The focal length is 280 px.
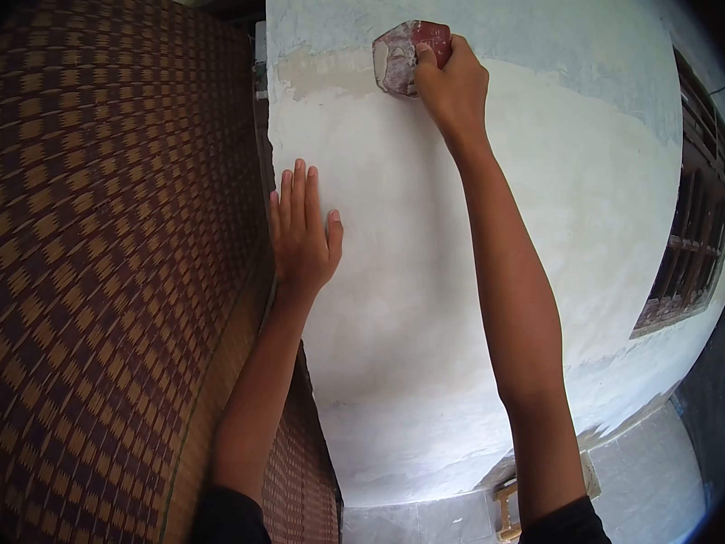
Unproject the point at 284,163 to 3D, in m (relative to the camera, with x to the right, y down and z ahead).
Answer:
(-0.098, -0.139, 0.328)

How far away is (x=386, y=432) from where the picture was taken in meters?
0.651

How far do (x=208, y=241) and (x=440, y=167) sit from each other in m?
0.320

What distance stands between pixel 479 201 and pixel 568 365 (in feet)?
2.088

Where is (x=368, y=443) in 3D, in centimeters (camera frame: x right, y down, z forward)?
(2.3, 48.8, 68.4)

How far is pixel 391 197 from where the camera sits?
0.357 metres

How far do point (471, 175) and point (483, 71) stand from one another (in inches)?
4.64

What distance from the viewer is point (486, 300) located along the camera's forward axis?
248 mm

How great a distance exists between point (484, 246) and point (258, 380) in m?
0.304

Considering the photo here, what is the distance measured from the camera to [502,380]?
0.246 metres

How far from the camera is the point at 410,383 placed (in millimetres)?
541

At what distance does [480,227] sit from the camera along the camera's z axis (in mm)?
235

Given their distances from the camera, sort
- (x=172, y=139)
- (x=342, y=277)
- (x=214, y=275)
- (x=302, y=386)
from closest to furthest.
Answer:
(x=172, y=139) < (x=214, y=275) < (x=342, y=277) < (x=302, y=386)

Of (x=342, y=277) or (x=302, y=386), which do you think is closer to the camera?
(x=342, y=277)

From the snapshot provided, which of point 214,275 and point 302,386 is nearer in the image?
point 214,275

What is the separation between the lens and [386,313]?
1.472ft

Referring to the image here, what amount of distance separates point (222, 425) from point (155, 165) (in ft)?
1.022

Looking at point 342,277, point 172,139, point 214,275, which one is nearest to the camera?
point 172,139

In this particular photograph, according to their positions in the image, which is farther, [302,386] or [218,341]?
[302,386]

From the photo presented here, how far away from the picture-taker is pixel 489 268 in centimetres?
23.3

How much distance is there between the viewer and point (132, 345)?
0.161 metres

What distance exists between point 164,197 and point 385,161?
262 millimetres

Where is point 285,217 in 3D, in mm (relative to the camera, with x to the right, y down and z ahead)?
(-98, -71, 346)
